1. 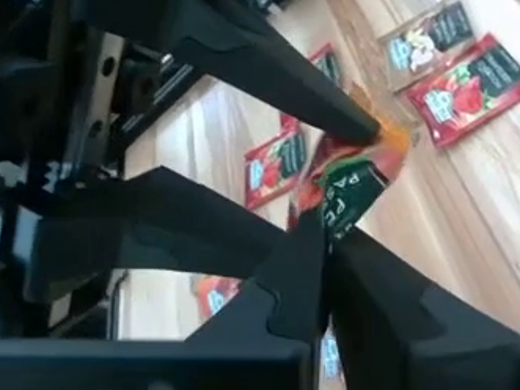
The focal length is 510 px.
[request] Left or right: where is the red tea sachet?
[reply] right
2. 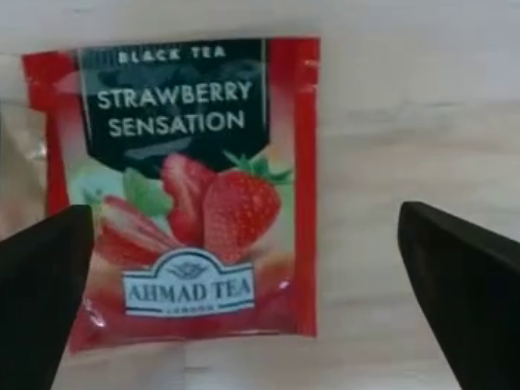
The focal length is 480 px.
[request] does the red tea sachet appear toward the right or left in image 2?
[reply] left
